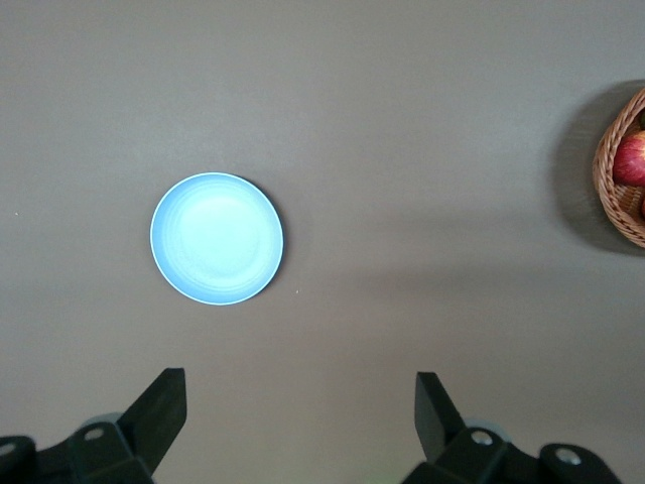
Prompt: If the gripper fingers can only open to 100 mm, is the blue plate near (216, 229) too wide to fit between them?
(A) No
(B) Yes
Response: B

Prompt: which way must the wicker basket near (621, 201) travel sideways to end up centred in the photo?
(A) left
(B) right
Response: A

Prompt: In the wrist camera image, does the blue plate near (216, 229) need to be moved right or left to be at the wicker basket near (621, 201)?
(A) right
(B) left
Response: A

